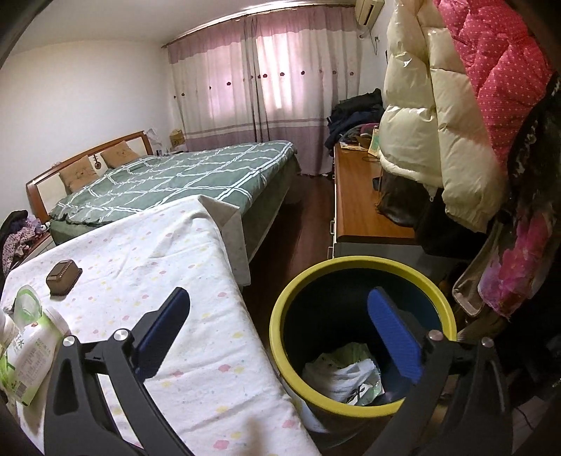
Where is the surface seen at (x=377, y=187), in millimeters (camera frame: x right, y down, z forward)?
(423, -180, 839)

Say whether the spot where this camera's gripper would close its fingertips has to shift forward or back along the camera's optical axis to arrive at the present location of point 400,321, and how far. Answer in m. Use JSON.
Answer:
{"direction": "back", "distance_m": 0.055}

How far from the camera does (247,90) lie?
248.1cm

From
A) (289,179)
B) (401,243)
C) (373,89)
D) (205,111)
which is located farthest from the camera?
(205,111)

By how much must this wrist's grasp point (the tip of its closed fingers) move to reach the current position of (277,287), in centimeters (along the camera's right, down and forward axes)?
(-0.3, 32.1, 118.4)

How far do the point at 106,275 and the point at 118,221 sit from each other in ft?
0.47

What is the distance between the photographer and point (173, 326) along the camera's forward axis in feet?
0.28

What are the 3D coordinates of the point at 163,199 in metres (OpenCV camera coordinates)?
(-0.592, -0.156, 1.003)

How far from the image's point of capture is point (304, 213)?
82.13 inches

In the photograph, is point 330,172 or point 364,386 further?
point 330,172

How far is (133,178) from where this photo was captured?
171.0cm

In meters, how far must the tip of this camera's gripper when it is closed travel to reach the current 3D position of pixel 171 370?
0.12

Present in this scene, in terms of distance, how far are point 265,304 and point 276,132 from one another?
90.38 inches

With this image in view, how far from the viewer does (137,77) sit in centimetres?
203.7

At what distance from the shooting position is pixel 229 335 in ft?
0.56

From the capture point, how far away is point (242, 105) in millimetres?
2625

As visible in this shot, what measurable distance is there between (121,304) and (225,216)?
0.974 feet

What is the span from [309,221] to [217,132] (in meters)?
2.03

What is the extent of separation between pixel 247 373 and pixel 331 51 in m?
3.12

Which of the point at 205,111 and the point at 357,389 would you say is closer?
the point at 357,389

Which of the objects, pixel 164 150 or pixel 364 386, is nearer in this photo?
pixel 364 386

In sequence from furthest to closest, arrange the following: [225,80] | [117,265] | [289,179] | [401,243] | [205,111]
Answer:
1. [205,111]
2. [225,80]
3. [289,179]
4. [401,243]
5. [117,265]

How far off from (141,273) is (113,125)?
2943 mm

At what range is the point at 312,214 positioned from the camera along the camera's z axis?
2.05 meters

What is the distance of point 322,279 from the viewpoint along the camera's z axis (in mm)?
304

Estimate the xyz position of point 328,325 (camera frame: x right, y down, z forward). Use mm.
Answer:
(86, 163, 334)

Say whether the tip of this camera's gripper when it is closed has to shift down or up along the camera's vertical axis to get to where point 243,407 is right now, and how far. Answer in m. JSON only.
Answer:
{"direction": "down", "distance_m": 0.091}
